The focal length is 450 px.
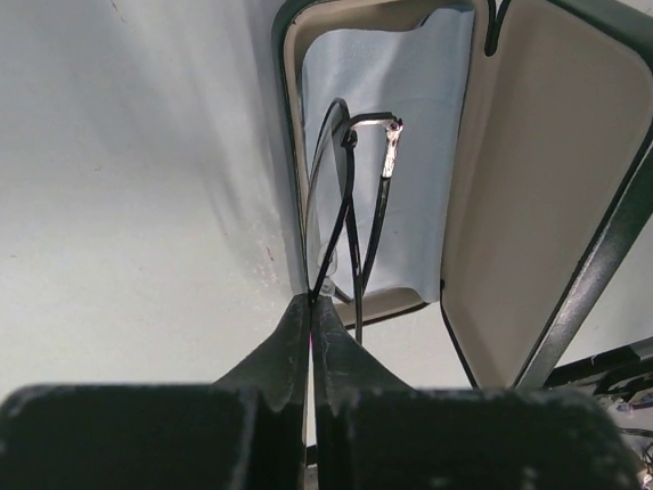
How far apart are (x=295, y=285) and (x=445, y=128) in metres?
0.101

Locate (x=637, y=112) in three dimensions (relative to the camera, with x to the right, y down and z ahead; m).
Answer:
(0.065, -0.028, 0.094)

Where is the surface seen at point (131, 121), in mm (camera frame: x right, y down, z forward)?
(-63, -40, 142)

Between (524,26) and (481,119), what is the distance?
0.037 meters

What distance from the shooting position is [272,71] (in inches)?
5.66

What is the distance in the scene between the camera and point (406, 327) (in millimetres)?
277

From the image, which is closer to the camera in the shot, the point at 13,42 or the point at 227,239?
the point at 13,42

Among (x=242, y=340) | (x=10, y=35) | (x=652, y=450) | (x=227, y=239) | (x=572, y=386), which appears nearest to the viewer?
(x=10, y=35)

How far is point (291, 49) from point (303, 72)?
0.51 inches

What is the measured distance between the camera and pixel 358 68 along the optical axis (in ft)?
0.495

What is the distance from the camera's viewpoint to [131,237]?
0.173 metres

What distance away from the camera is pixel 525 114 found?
0.137m

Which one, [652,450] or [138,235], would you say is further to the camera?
[652,450]

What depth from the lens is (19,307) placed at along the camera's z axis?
0.181 metres

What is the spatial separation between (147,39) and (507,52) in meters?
0.110

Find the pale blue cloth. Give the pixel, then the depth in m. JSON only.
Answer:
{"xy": [405, 81], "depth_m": 0.159}

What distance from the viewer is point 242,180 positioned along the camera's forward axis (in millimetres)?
170

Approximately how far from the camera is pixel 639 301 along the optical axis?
350 millimetres

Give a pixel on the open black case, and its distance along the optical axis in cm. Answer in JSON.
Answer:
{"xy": [552, 172], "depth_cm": 12.8}

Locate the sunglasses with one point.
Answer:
(349,194)
